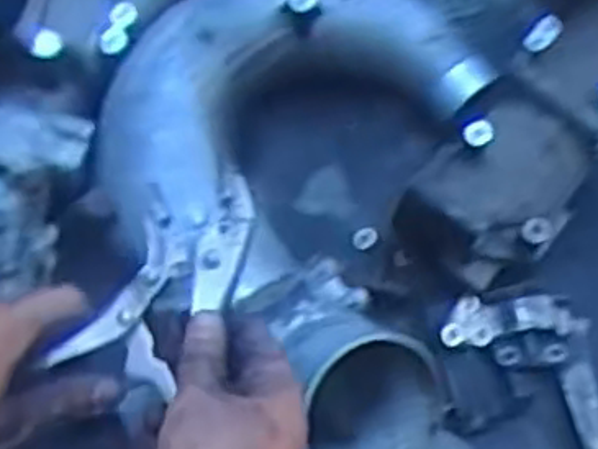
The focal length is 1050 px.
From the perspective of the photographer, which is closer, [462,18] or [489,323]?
[489,323]

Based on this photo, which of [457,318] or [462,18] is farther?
[462,18]

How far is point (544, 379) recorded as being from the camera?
901 millimetres

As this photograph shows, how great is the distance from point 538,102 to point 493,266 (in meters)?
0.148

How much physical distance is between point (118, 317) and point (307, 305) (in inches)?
11.26

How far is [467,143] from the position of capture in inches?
34.53

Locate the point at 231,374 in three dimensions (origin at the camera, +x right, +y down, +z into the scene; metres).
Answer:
(-0.032, 0.071, 0.500)

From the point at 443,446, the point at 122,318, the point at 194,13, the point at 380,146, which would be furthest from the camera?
the point at 380,146

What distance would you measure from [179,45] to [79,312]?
0.387 m

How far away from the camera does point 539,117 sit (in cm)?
91.1

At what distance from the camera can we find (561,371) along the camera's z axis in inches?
35.63

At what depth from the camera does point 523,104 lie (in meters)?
0.911

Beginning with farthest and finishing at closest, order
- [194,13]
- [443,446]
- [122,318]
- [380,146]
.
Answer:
[380,146] > [194,13] > [443,446] > [122,318]

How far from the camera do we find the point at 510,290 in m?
0.917

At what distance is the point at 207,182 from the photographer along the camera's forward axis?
782 mm

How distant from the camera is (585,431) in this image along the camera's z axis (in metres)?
0.889

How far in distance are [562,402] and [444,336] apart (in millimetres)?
116

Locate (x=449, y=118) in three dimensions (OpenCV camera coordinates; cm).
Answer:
(13.9, -9.7, 96.5)

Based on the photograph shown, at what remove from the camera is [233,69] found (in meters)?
0.917

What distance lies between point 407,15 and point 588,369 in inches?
13.85

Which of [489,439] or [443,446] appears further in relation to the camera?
[489,439]

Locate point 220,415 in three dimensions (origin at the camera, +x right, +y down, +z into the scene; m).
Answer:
(-0.035, 0.084, 0.468)

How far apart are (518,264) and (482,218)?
0.072 m
